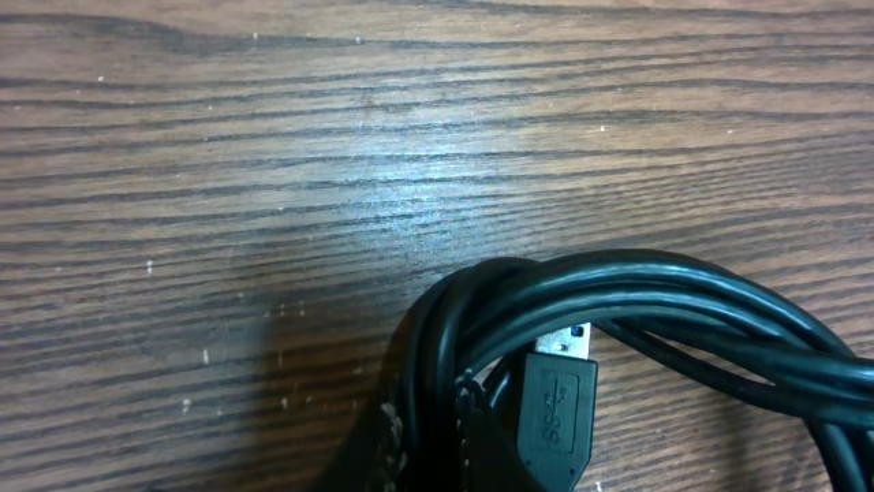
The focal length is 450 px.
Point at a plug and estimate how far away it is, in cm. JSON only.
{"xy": [556, 412], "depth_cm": 9.7}
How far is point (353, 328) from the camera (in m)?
0.102
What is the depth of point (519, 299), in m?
0.095
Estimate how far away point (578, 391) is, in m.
0.097
